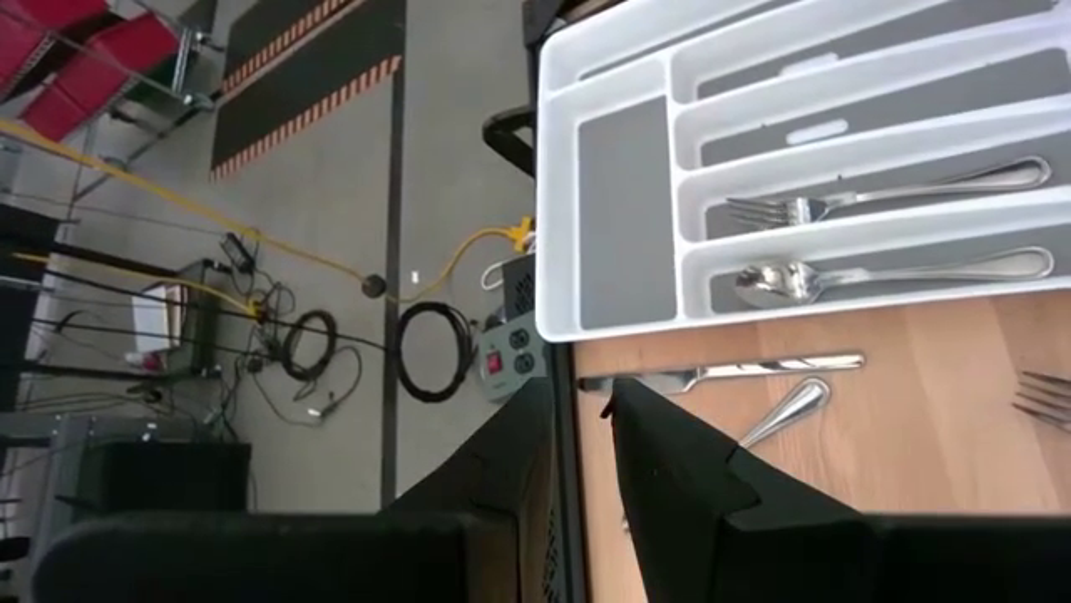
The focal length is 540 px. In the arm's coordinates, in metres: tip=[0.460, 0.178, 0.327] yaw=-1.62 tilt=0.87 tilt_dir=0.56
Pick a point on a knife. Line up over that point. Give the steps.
Knife: at (737, 367)
Going straight down, the gripper lands at: (830, 463)
Error right in the picture ≈ -0.053 m
Error up in the picture ≈ 0.072 m
Picture right, in the arm's axes = (cos(yaw), sin(yaw)) = (cos(-1.62), sin(-1.62)) = (-0.049, -0.999)
Picture up, in the arm's axes = (-sin(yaw), cos(yaw)) = (0.999, -0.049)
Move = error right × picture right + error up × picture up = -0.053 × (-0.049, -0.999) + 0.072 × (0.999, -0.049) = (0.075, 0.049) m
New position = tip + move = (0.460, 0.178) + (0.075, 0.049) = (0.535, 0.227) m
Length of the move = √(0.075² + 0.049²) = 0.090 m
Already lined up (within 0.02 m)? 0.090 ≥ 0.02, so no
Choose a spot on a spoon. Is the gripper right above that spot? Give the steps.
Spoon: at (889, 273)
Going straight down, the gripper lands at: (830, 463)
Error right in the picture ≈ 0.057 m
Error up in the picture ≈ 0.122 m
Picture right, in the arm's axes = (cos(yaw), sin(yaw)) = (cos(-1.62), sin(-1.62)) = (-0.049, -0.999)
Picture up, in the arm's axes = (-sin(yaw), cos(yaw)) = (0.999, -0.049)
Move = error right × picture right + error up × picture up = 0.057 × (-0.049, -0.999) + 0.122 × (0.999, -0.049) = (0.119, -0.063) m
New position = tip + move = (0.460, 0.178) + (0.119, -0.063) = (0.579, 0.115) m
Length of the move = √(0.119² + (-0.063)²) = 0.135 m
Lined up (within 0.02 m)? 0.135 ≥ 0.02, so no
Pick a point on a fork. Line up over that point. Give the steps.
Fork: at (809, 210)
Going straight down, the gripper lands at: (830, 463)
Error right in the picture ≈ 0.016 m (measured parallel to the ground, though from here the point appears left of the landing spot)
Error up in the picture ≈ 0.180 m
Picture right, in the arm's axes = (cos(yaw), sin(yaw)) = (cos(-1.62), sin(-1.62)) = (-0.049, -0.999)
Picture up, in the arm's axes = (-sin(yaw), cos(yaw)) = (0.999, -0.049)
Move = error right × picture right + error up × picture up = 0.016 × (-0.049, -0.999) + 0.180 × (0.999, -0.049) = (0.179, -0.025) m
New position = tip + move = (0.460, 0.178) + (0.179, -0.025) = (0.639, 0.153) m
Length of the move = √(0.179² + (-0.025)²) = 0.181 m
Already lined up (within 0.02 m)? 0.181 ≥ 0.02, so no
